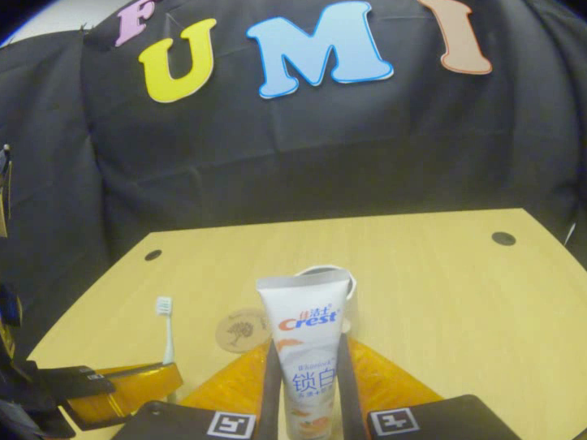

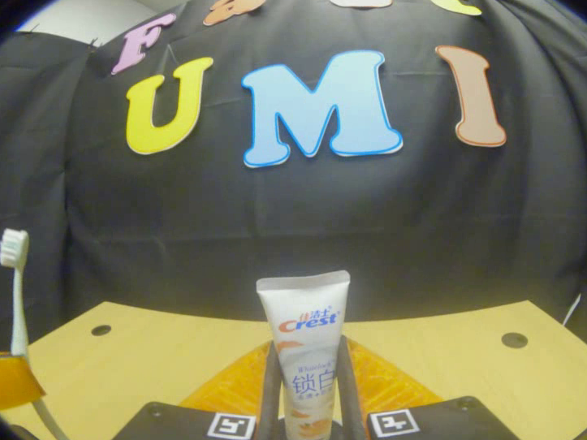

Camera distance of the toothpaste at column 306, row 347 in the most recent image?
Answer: 11 cm
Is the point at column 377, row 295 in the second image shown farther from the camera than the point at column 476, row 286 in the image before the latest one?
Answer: Yes
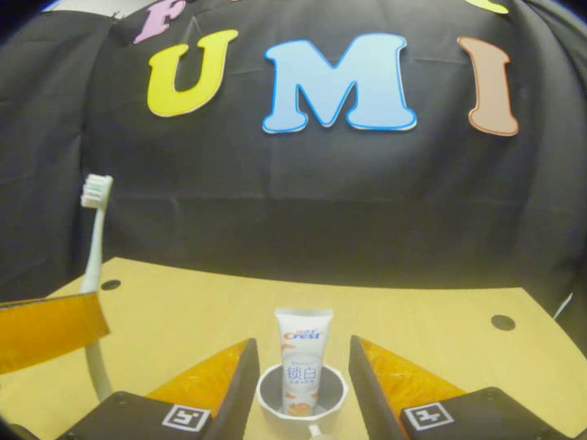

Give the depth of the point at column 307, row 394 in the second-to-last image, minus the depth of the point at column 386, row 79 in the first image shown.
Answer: -44 cm
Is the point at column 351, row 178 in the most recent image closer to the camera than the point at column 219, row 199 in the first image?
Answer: Yes
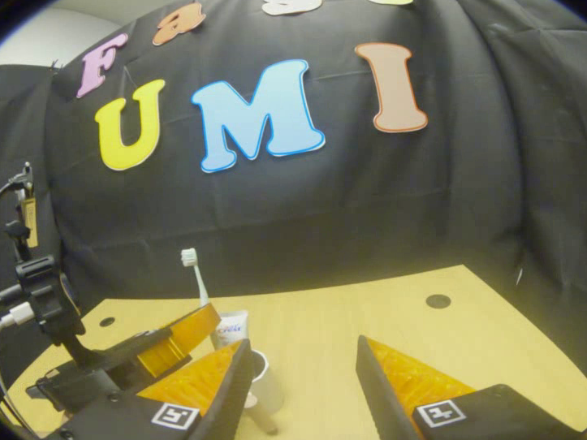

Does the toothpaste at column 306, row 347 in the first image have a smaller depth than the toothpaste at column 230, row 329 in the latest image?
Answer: Yes
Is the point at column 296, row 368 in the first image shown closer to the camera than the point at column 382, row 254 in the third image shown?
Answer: Yes
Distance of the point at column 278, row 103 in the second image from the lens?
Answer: 60 cm
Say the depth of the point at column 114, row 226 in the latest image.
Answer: 78 cm
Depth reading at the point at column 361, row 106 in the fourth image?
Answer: 63 cm
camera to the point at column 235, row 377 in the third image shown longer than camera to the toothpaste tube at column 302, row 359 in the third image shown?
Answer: No
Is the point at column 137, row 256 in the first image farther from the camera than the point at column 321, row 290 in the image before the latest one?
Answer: Yes
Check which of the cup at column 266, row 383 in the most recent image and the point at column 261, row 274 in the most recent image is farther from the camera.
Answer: The point at column 261, row 274 in the most recent image
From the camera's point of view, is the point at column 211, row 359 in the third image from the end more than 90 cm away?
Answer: No
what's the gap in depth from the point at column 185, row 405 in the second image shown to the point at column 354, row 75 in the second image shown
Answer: 47 cm
